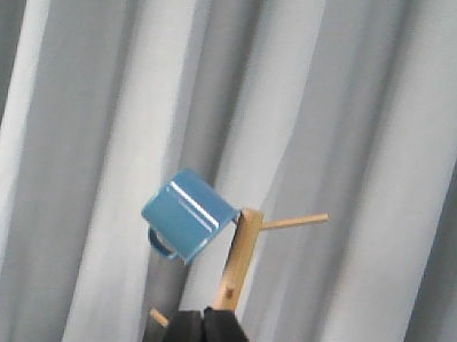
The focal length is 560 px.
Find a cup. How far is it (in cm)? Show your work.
Position in the image: (187, 214)
Opposite edges: (158, 192), (208, 242)
Apparent size = √((208 − 158)² + (242 − 192)²) = 71 px
Actual size ≈ 6.6 cm
Depth = focal length × actual size / apparent size = 560 × 6.6 / 71 = 52.1 cm
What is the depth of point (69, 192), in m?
0.706
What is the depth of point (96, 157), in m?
0.699
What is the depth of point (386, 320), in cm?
65.6
